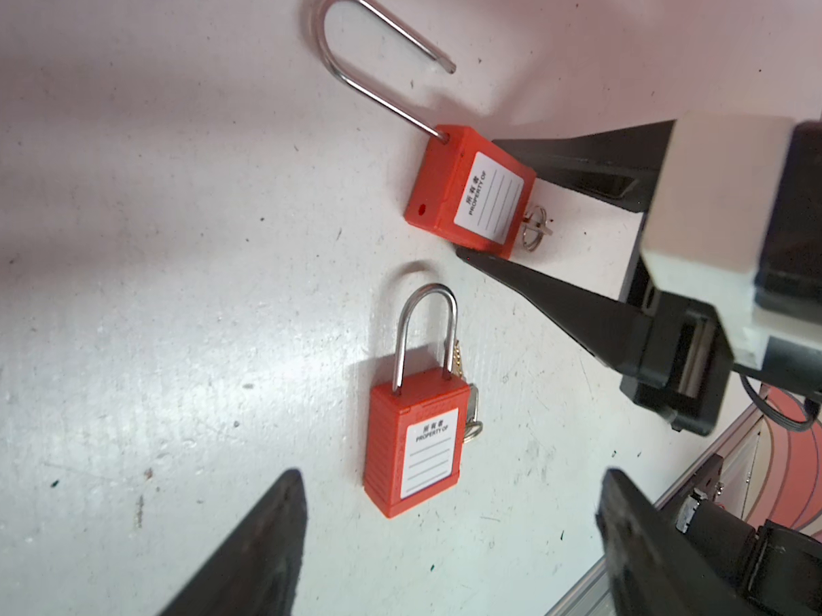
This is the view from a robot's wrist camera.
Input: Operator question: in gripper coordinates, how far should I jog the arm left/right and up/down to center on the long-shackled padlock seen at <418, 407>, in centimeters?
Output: left by 1.1 cm; down by 4.6 cm
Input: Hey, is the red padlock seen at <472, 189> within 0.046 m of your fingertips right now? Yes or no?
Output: no
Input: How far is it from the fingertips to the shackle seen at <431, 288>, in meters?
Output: roughly 0.094 m
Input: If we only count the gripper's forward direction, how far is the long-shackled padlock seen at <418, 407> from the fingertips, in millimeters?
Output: roughly 70 mm
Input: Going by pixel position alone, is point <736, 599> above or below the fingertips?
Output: below
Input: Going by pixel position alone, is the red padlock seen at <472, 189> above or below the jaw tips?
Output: above
